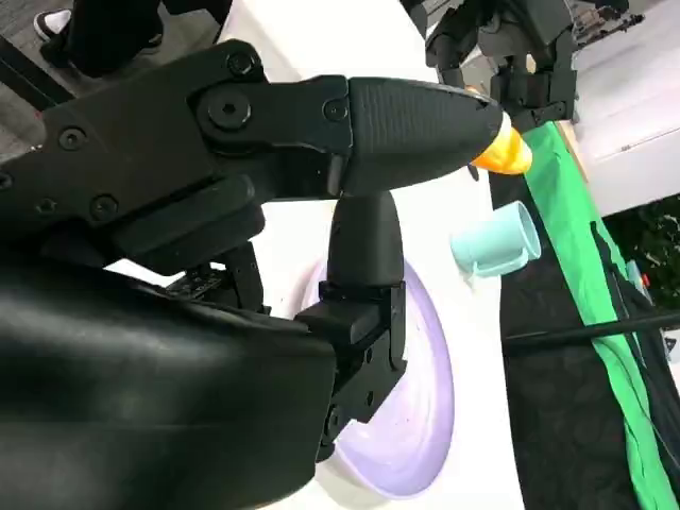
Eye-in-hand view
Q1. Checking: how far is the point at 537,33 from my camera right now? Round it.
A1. 0.25 metres

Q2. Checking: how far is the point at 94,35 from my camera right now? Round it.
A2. 0.77 metres

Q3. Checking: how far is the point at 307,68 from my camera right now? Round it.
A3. 0.37 metres

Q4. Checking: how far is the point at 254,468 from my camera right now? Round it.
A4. 0.07 metres

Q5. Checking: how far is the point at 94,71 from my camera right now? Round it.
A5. 0.88 metres

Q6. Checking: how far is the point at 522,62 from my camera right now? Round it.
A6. 0.27 metres

